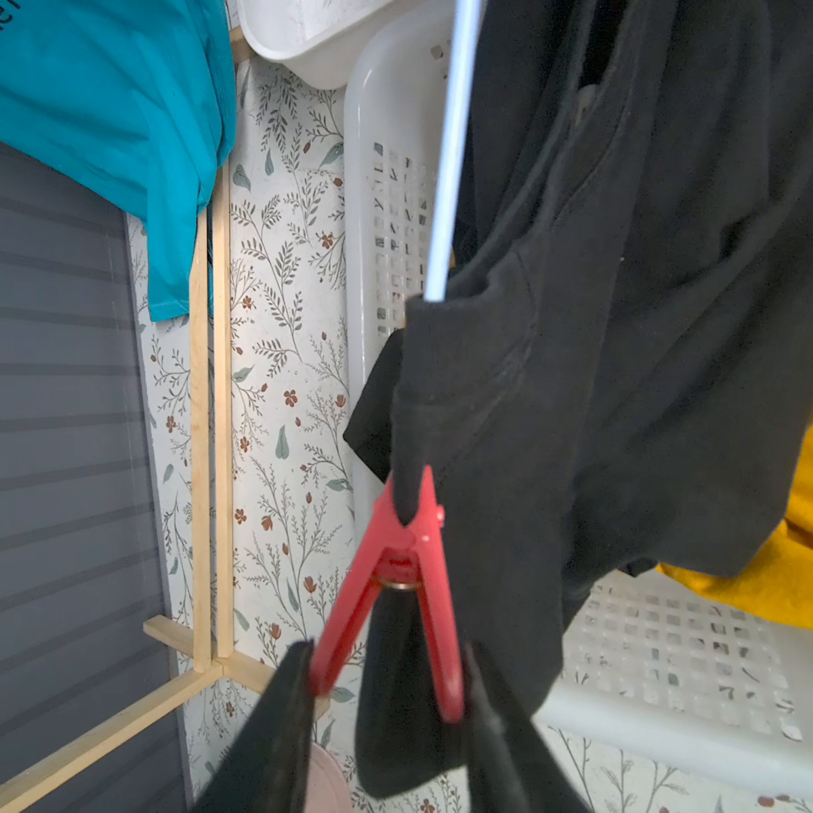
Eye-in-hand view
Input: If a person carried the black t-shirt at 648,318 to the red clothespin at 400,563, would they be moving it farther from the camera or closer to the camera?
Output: closer
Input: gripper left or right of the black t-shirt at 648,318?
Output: left
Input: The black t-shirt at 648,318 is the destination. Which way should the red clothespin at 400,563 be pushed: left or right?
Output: right
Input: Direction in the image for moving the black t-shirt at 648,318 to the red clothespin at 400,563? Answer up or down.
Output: down
